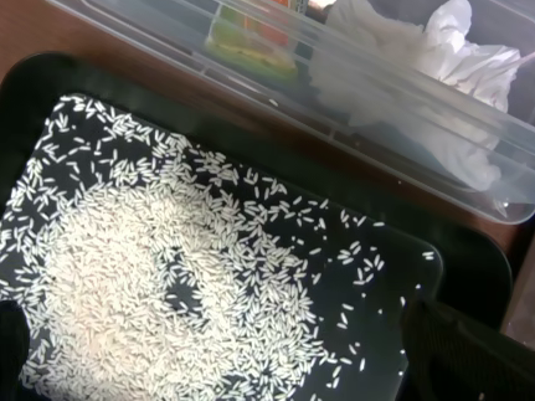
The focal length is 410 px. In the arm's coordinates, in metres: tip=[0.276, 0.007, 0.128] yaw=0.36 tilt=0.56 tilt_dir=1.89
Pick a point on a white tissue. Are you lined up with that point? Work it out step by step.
White tissue: pixel (474, 67)
Spot straight below the gripper: (202, 263)
Error right in the picture ≈ 0.138 m
Error up in the picture ≈ 0.103 m
Picture right, in the arm's axes = (cos(yaw), sin(yaw)) = (cos(0.36), sin(0.36)) = (0.936, 0.352)
Picture up, in the arm's axes = (-sin(yaw), cos(yaw)) = (-0.352, 0.936)
Move = error right × picture right + error up × picture up = 0.138 × (0.936, 0.352) + 0.103 × (-0.352, 0.936) = (0.093, 0.145) m
Target = tip + move = (0.276, 0.007) + (0.093, 0.145) = (0.369, 0.152) m
Distance to move = √(0.093² + 0.145²) = 0.172 m
Lined up (within 0.02 m)? 0.172 ≥ 0.02, so no
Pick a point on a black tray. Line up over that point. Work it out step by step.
Black tray: pixel (50, 76)
Spot straight below the gripper: (202, 263)
Error right in the picture ≈ -0.085 m
Error up in the picture ≈ 0.100 m
Picture right, in the arm's axes = (cos(yaw), sin(yaw)) = (cos(0.36), sin(0.36)) = (0.936, 0.352)
Picture up, in the arm's axes = (-sin(yaw), cos(yaw)) = (-0.352, 0.936)
Move = error right × picture right + error up × picture up = -0.085 × (0.936, 0.352) + 0.100 × (-0.352, 0.936) = (-0.115, 0.064) m
Target = tip + move = (0.276, 0.007) + (-0.115, 0.064) = (0.161, 0.071) m
Distance to move = √((-0.115)² + 0.064²) = 0.132 m
Lined up already (within 0.02 m)? 0.132 ≥ 0.02, so no
